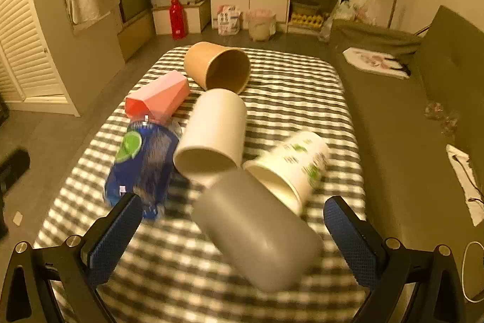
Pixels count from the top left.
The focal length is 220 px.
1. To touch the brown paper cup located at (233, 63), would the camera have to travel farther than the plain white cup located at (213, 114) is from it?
Yes
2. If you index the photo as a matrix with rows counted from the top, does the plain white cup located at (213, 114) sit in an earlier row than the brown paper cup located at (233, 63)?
No
